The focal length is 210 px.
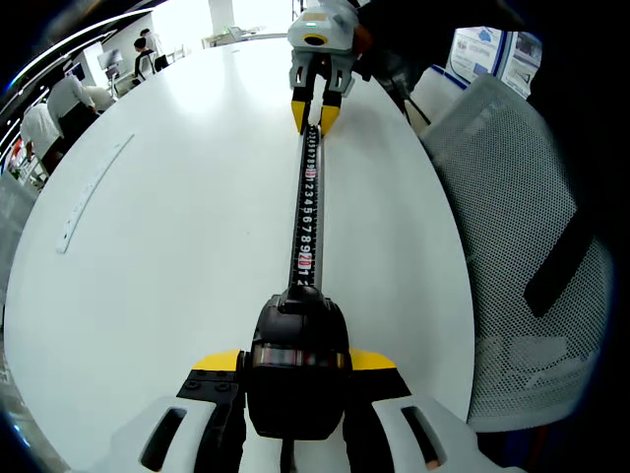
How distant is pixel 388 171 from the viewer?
0.237 metres

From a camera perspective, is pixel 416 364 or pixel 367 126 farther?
pixel 367 126

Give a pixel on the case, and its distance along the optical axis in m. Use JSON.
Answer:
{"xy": [297, 360], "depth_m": 0.070}

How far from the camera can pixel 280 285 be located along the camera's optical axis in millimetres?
173

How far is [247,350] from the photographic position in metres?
0.148

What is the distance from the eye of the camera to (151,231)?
192 millimetres

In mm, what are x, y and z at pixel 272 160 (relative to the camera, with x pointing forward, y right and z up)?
(238, -39, 111)

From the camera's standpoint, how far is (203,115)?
0.303 m

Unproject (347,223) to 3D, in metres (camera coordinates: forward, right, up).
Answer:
(0.201, 0.043, 0.027)

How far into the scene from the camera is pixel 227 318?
15.8cm

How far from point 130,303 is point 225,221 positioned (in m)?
0.138

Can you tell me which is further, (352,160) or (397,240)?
(352,160)

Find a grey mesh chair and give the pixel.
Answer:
(521, 256)

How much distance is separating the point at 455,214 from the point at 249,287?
0.286 m

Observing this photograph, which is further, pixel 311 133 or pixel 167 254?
pixel 311 133

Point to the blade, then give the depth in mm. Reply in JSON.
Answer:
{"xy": [308, 208], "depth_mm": 202}

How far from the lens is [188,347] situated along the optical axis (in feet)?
0.475

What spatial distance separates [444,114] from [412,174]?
150 mm

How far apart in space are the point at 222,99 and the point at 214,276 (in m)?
0.394

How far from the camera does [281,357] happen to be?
71mm
